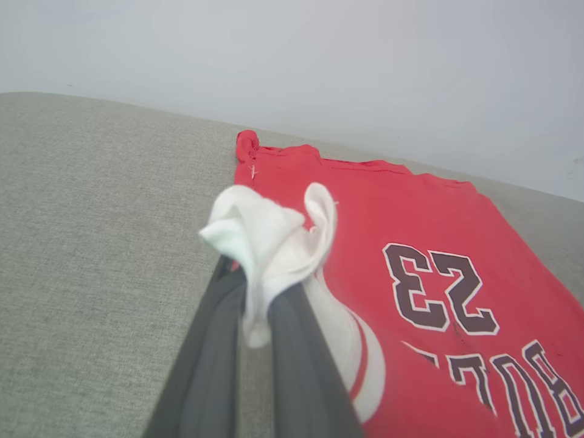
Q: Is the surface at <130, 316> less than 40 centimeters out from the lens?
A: yes
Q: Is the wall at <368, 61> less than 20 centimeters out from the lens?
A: no
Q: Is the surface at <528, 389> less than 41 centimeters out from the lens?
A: yes
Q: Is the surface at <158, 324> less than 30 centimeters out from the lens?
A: yes
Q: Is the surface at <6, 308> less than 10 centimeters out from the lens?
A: no
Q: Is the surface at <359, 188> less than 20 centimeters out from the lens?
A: no
